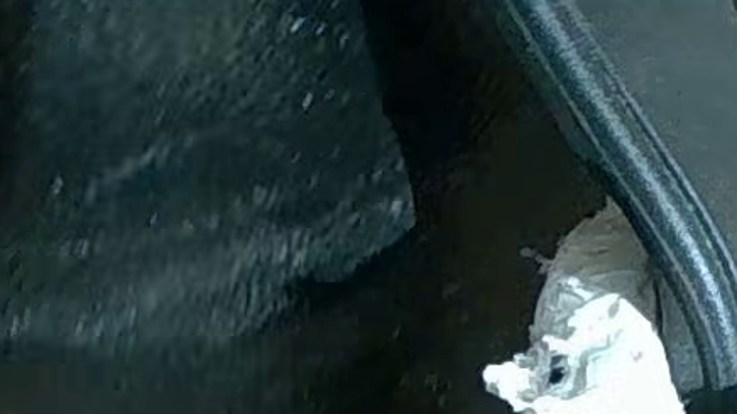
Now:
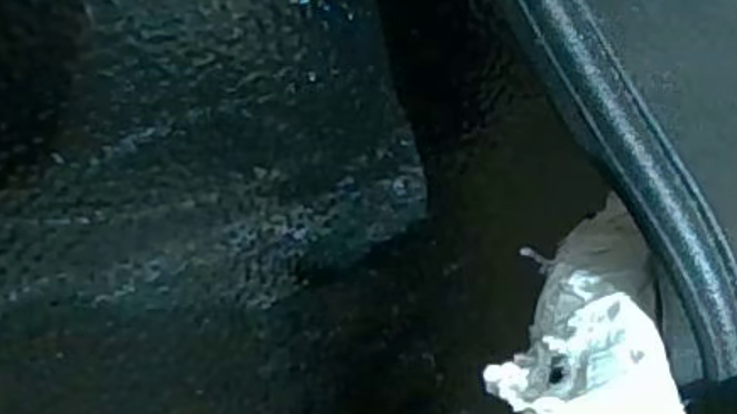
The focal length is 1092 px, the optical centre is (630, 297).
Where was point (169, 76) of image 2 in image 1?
moved
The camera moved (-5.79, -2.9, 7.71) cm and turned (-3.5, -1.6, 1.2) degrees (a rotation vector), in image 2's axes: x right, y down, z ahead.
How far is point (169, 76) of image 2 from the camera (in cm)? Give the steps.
Same point in image 1: it moved, so can't triangulate
Estimated depth ≈ 9.2 cm
